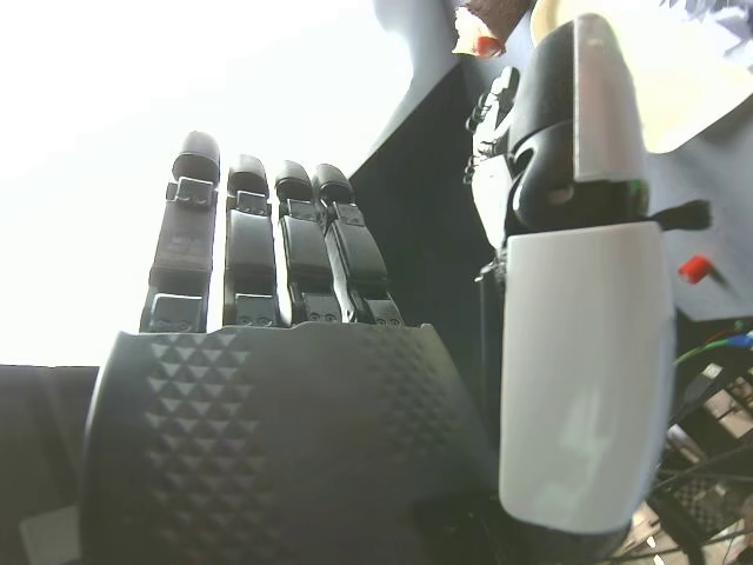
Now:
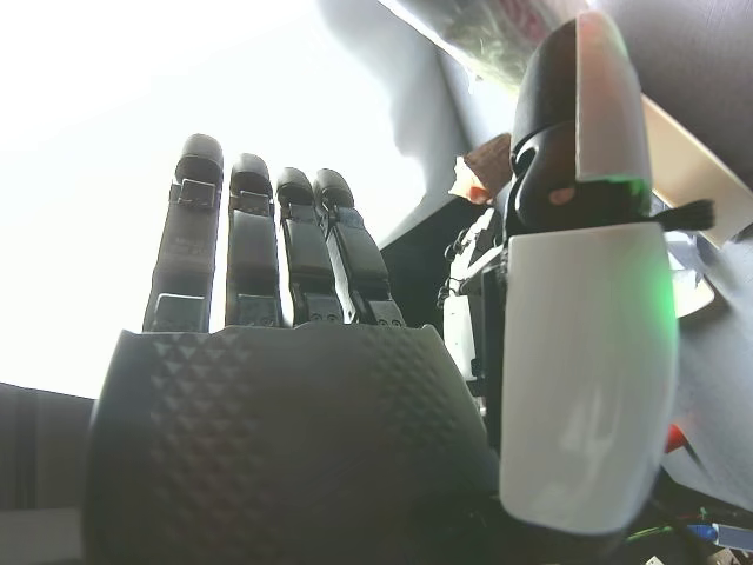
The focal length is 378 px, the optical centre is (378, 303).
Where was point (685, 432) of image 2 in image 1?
[712, 257]
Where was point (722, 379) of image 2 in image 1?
out of view
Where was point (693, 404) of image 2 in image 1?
[726, 220]
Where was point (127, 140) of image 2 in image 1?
[94, 57]
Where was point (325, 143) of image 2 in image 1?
[305, 28]
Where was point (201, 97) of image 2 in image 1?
out of view
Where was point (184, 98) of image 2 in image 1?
out of view
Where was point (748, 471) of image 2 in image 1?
out of view
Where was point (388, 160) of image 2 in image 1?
[373, 40]
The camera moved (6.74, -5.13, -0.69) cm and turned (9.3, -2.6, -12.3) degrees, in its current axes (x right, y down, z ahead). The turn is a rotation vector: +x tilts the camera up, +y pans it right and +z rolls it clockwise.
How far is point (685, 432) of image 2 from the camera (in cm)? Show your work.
In image 1: (712, 257)
Lens distortion: too large to triangulate
Depth ≈ 45.5 cm
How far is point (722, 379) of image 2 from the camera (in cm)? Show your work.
In image 1: out of view, so can't triangulate
Depth ≈ 29.9 cm
